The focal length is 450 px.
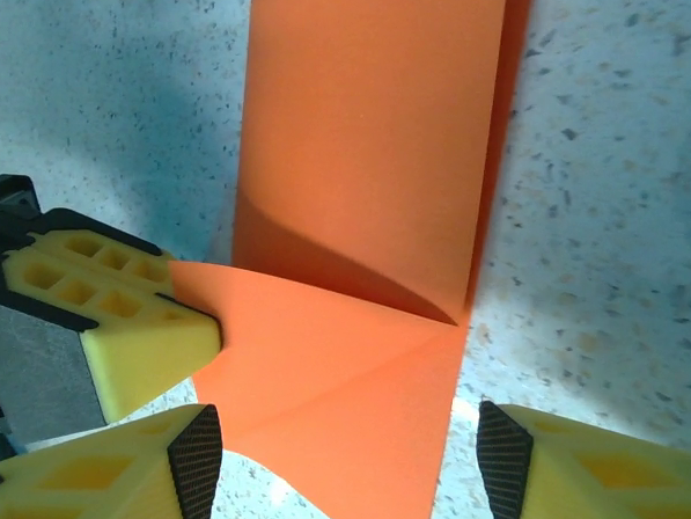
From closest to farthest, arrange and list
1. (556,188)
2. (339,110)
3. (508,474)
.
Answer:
(508,474) → (556,188) → (339,110)

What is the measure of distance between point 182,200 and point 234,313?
0.074 metres

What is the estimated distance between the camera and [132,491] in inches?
2.31

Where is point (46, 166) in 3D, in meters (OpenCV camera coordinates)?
(-0.200, -0.063, 0.300)

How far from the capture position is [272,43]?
5.76 inches

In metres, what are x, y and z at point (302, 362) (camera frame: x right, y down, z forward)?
(-0.014, 0.033, 0.147)

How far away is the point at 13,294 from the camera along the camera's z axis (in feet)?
0.394

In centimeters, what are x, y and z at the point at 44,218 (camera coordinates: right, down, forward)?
(-10.2, -1.4, 15.2)

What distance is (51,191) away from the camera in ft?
0.982

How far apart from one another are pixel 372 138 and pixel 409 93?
16mm

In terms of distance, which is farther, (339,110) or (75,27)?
(75,27)

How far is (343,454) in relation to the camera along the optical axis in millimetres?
150

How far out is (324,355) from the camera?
0.142m

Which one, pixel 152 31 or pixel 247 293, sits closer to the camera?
pixel 247 293

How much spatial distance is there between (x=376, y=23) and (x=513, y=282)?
7.7cm

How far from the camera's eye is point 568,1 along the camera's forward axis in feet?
0.305

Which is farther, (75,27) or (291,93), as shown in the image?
(75,27)

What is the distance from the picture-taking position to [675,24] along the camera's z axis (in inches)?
3.26

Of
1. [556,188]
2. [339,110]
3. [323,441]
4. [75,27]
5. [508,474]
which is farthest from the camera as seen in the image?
[75,27]

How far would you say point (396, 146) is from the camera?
12.2 centimetres

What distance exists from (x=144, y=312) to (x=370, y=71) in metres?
0.096

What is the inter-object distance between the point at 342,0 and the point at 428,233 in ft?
0.231

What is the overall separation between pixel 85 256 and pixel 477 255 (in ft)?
0.396
